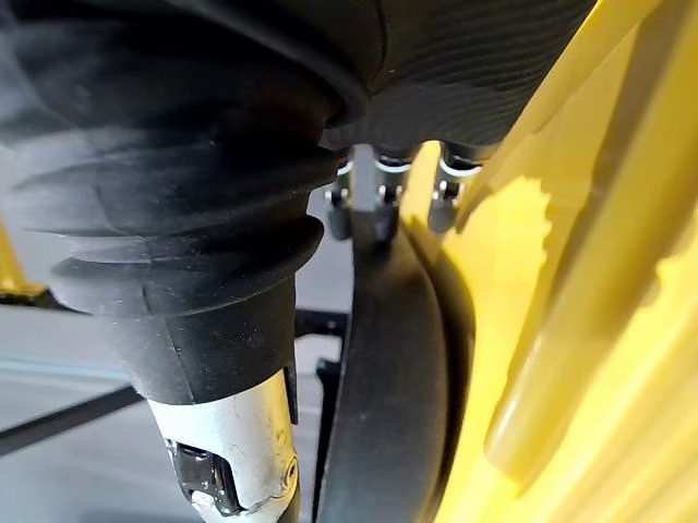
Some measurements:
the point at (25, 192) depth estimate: 47 mm
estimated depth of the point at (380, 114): 76 mm
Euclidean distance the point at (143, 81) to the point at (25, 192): 28 mm
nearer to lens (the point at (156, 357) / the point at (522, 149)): The point at (156, 357)
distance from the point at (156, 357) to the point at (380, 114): 70 mm
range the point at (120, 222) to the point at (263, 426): 55 mm
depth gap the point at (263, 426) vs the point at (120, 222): 32 mm
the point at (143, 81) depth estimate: 36 mm
